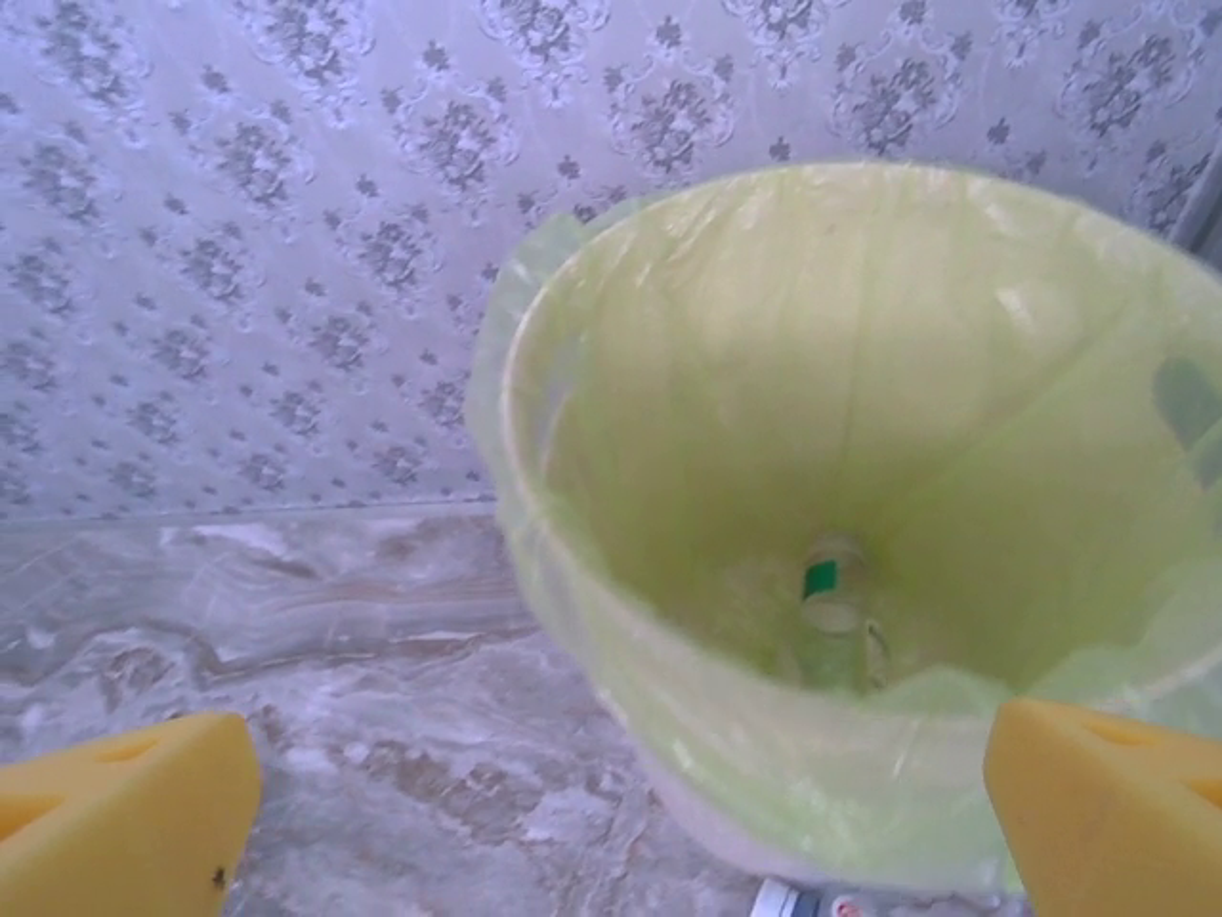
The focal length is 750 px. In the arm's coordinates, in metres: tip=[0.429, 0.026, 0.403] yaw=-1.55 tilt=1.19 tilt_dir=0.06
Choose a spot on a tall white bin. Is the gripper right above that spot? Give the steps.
Tall white bin: pixel (520, 449)
Where the gripper would land: below the picture
Offset right in the picture: about -0.039 m
Offset up in the picture: about 0.134 m
Picture right, in the arm's axes = (cos(yaw), sin(yaw)) = (cos(-1.55), sin(-1.55)) = (0.021, -1.000)
Picture up, in the arm's axes = (-sin(yaw), cos(yaw)) = (1.000, 0.021)
Move = offset right * picture right + offset up * picture up = -0.039 * (0.021, -1.000) + 0.134 * (1.000, 0.021) = (0.133, 0.042) m
New position = tip + move = (0.429, 0.026) + (0.133, 0.042) = (0.562, 0.068) m
Distance to move = sqrt(0.133^2 + 0.042^2) = 0.139 m
Lined up (within 0.02 m)? 0.139 >= 0.02, so no
